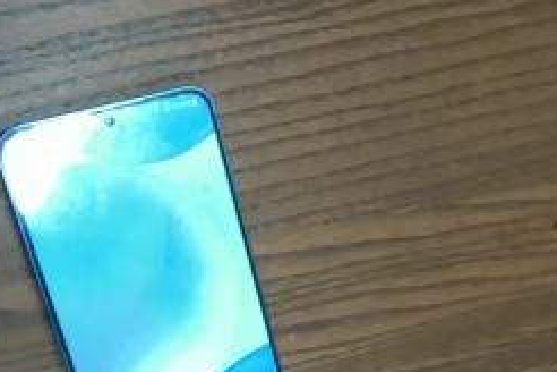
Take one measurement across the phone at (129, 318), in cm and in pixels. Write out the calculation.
Real span: about 7.3 cm
Edges: (59, 342), (255, 277)
Span in the image = sqrt((255 - 59)^2 + (342 - 277)^2) = 206 px
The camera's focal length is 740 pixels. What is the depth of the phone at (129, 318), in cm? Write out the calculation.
Distance = focal length * real span / span in the image = 740 * 7.3 / 206 = 26.2 cm
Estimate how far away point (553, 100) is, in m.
0.36
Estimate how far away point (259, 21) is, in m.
0.28
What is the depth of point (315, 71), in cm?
29.3
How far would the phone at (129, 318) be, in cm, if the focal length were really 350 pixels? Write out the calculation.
Distance = focal length * real span / span in the image = 350 * 7.3 / 206 = 12.4 cm
